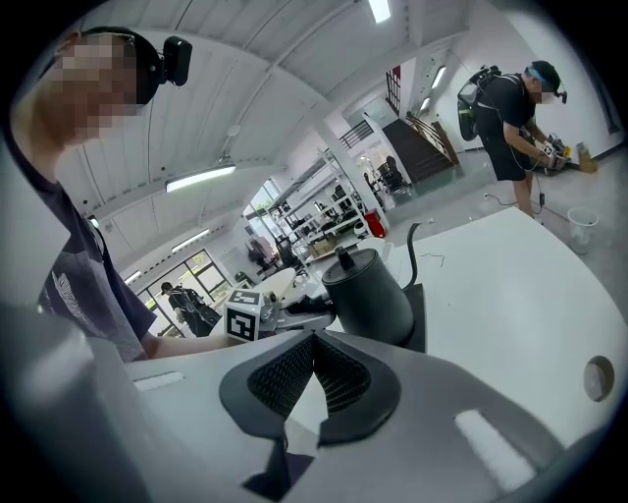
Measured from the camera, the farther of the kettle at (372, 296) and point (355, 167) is point (355, 167).
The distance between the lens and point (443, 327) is 0.20 m.
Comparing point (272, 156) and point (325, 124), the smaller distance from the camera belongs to point (325, 124).
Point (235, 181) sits 3.11 m from the camera.
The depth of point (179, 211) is 2.47 m.
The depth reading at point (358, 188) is 2.75 m.
